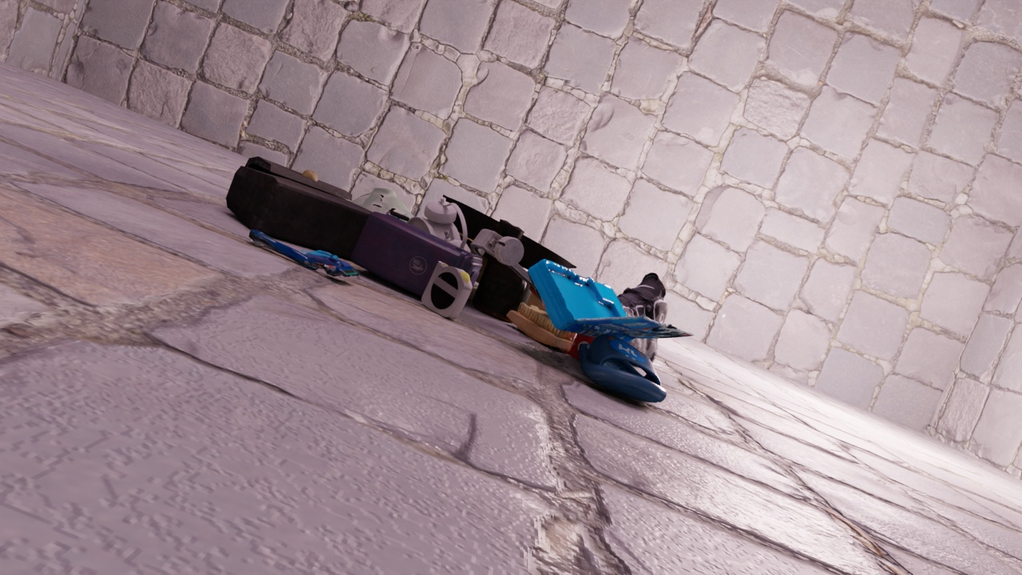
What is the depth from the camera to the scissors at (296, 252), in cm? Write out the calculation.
Edge pixels: (249, 237), (359, 270)
Actual size across the view ≈ 14.5 cm
Size in the image = √((359 - 249)² + (270 - 237)²) = 115 px
Focal length ≈ 730 px
Depth = focal length · actual size / size in the image = 730 · 14.5 / 115 = 92.0 cm
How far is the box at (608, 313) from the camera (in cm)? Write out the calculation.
Edge pixels: (535, 264), (689, 336)
Actual size across the view ≈ 22.3 cm
Size in the image = √((689 - 535)² + (336 - 264)²) = 170 px
Depth = focal length · actual size / size in the image = 730 · 22.3 / 170 = 95.8 cm
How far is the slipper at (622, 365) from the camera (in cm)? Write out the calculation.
Edge pixels: (578, 356), (666, 391)
Actual size across the view ≈ 11.9 cm
Size in the image = √((666 - 578)² + (391 - 356)²) = 95 px
Depth = focal length · actual size / size in the image = 730 · 11.9 / 95 = 91.4 cm
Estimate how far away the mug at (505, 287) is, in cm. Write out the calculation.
Edge pixels: (482, 267), (527, 295)
Actual size across the view ≈ 8.3 cm
Size in the image = √((527 - 482)² + (295 - 267)²) = 53 px
Depth = focal length · actual size / size in the image = 730 · 8.3 / 53 = 114.3 cm
